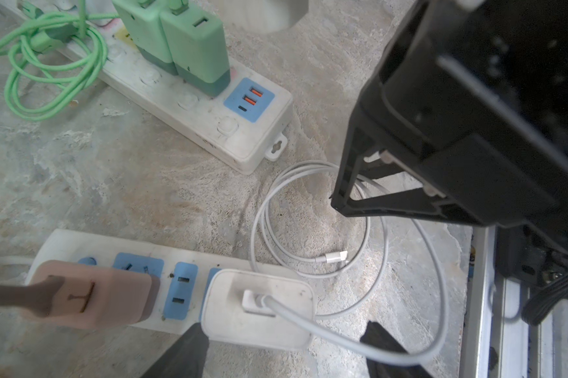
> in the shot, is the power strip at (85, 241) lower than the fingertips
No.
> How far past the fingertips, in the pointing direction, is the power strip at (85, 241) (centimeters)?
8.1 centimeters.
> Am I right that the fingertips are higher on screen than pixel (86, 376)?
Yes.
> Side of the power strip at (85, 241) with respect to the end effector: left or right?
Left.
